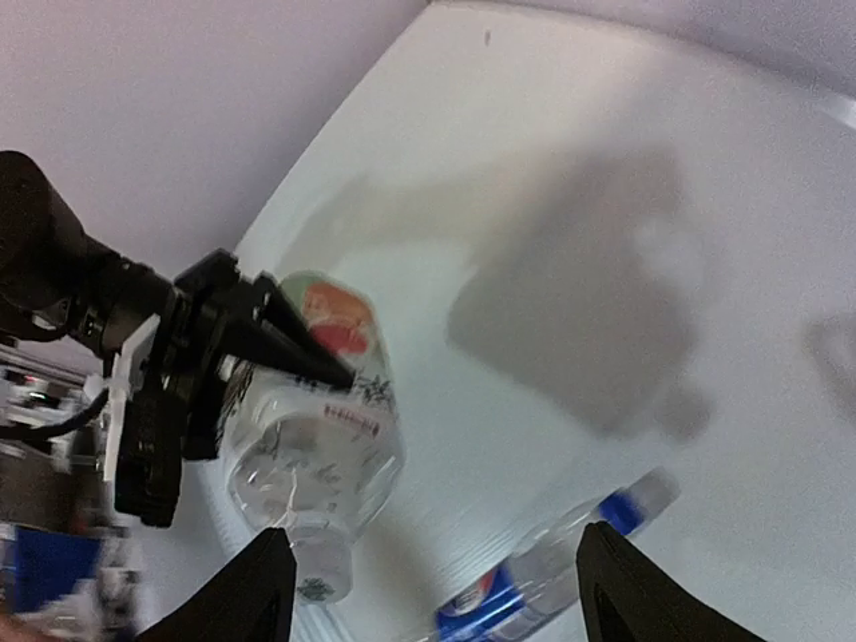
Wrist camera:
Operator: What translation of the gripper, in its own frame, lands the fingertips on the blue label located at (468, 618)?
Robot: right by 1.1 in, down by 8.8 in, forward by 4.0 in
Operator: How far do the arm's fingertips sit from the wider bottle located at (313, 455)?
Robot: approx. 4.3 in
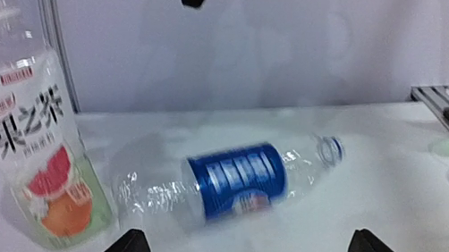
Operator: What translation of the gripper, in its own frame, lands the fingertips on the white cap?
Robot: left by 7.6 in, up by 2.8 in, forward by 5.0 in
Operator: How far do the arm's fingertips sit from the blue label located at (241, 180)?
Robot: approx. 5.6 in
